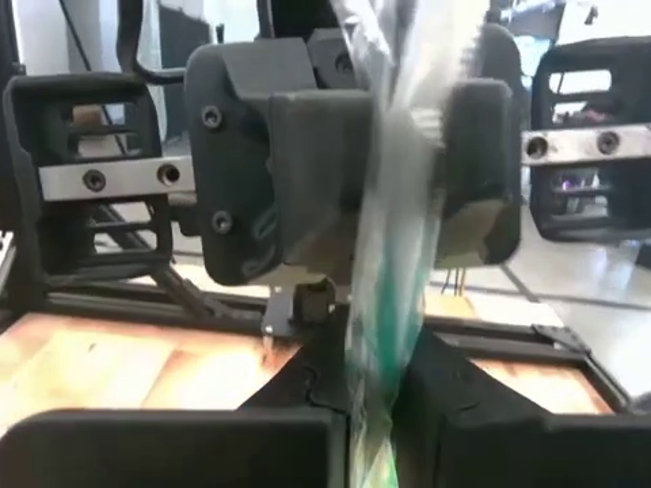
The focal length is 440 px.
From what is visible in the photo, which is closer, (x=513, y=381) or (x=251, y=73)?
(x=251, y=73)

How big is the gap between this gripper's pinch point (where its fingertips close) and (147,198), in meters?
0.075

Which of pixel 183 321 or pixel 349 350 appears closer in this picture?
pixel 349 350

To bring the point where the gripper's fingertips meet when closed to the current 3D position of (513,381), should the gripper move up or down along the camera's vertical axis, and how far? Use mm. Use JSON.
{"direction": "down", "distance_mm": 153}

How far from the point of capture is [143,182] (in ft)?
0.404

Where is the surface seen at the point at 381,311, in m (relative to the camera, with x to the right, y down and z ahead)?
(0.009, 0.011, 0.070)

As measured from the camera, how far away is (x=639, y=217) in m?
0.132

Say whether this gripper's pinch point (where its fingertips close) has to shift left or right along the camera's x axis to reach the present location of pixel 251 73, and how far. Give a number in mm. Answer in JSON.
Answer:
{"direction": "left", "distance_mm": 30}

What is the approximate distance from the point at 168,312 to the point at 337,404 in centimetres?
55.7

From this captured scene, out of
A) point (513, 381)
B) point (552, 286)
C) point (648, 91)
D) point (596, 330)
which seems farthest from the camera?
point (552, 286)

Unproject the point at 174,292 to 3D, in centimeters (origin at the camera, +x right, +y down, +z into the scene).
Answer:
(-18.7, 6.0, 54.8)

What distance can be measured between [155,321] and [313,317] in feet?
0.671

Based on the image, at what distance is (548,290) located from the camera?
120.26 inches

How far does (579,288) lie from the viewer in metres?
3.145

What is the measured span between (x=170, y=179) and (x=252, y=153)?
0.107 ft

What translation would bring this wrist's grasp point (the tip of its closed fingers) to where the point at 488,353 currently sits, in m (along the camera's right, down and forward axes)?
(0.207, 0.127, 0.474)

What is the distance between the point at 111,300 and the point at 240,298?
16.9 centimetres

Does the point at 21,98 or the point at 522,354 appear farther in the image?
the point at 522,354

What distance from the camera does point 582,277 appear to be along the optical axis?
3.338m

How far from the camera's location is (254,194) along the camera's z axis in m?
0.109

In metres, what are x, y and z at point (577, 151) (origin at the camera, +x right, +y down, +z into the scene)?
(0.071, -0.026, 0.122)

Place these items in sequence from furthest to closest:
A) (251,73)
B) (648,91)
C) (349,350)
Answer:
(648,91) → (251,73) → (349,350)

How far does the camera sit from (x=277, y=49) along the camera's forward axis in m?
0.107

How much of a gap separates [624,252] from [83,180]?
4.848m

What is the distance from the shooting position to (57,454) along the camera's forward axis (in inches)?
1.34

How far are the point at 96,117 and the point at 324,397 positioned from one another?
0.378 ft

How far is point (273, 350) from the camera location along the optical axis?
0.548 m
